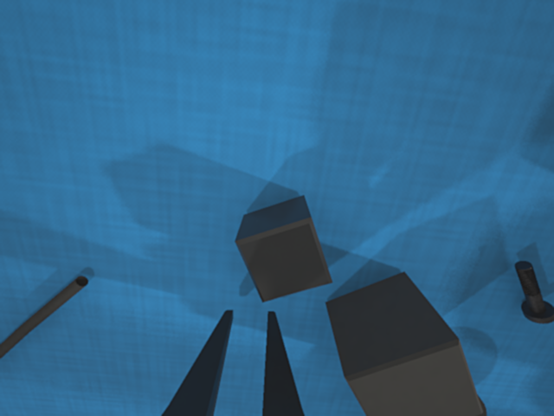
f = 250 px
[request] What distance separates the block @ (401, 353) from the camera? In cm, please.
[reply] About 8.7 cm.
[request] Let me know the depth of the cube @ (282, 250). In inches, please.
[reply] The depth is 3.4 in.
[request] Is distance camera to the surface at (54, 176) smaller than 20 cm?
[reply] Yes
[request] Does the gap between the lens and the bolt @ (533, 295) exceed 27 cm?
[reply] No
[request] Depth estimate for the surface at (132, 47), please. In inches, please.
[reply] That's 3.5 in.
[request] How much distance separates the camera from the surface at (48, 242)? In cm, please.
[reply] Around 11.5 cm.
